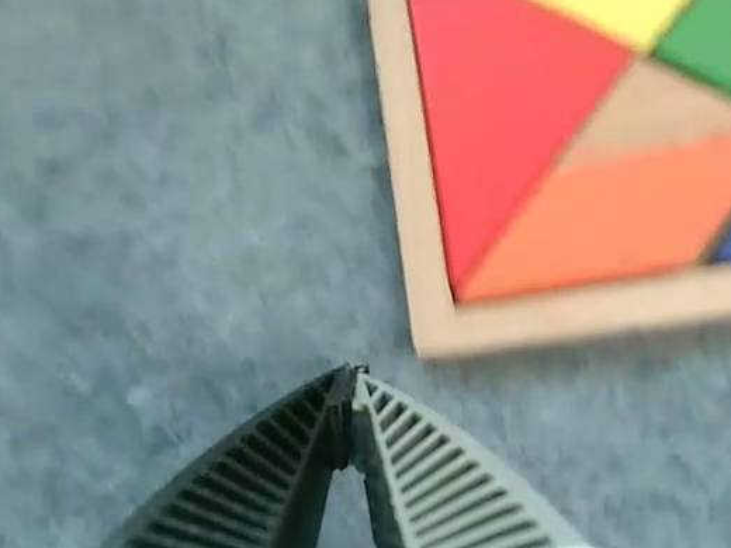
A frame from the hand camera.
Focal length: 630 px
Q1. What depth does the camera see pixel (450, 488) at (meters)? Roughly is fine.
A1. 0.09 meters

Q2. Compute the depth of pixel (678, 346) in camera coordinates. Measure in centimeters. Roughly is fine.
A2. 14 centimeters

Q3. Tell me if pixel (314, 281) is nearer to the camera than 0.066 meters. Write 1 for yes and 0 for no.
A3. 0

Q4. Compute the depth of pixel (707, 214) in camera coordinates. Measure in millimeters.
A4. 132 millimeters

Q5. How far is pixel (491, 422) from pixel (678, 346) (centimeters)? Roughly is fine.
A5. 4 centimeters

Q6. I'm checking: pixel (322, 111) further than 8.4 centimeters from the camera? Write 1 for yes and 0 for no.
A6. 1

